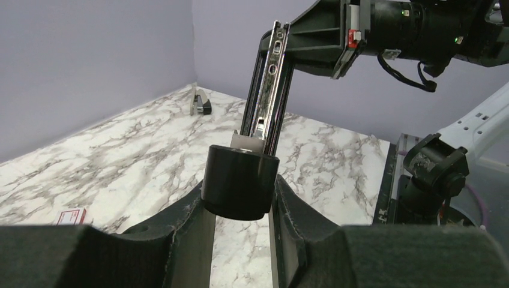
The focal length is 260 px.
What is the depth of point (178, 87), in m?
0.948
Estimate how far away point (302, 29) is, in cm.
26.9
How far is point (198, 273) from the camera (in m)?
0.086
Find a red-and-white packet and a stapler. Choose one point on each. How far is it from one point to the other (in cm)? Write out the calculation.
Red-and-white packet: pixel (71, 215), depth ~ 42.9 cm
Stapler: pixel (201, 102), depth ~ 80.0 cm
Offset in the image plane ~ 28.5 cm
Depth offset = 80.0 - 42.9 = 37.1 cm
Total distance = sqrt(offset in the image plane**2 + depth offset**2) = sqrt(28.5**2 + 37.1**2) = 46.8 cm
